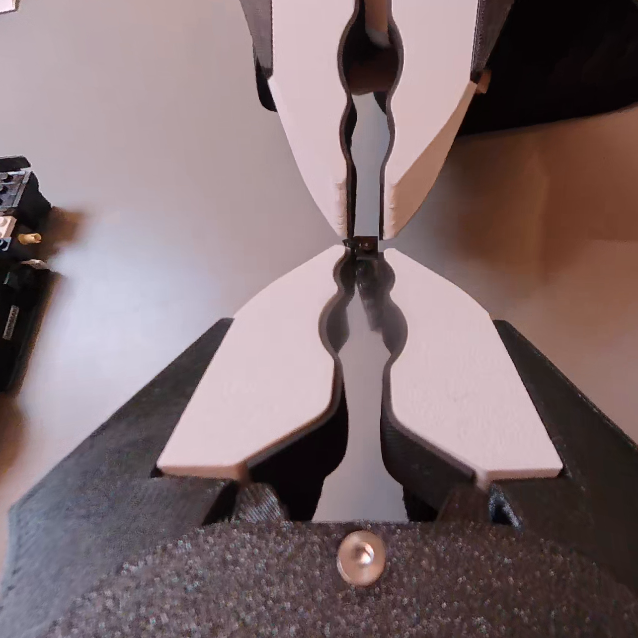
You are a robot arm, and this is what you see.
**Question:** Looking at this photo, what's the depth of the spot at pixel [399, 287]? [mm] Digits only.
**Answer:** 103

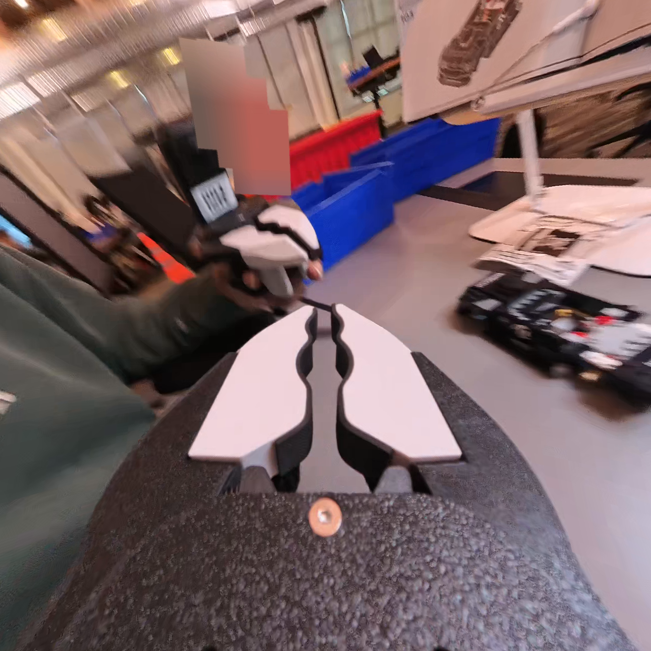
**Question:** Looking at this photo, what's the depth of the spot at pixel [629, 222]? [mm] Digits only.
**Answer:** 292

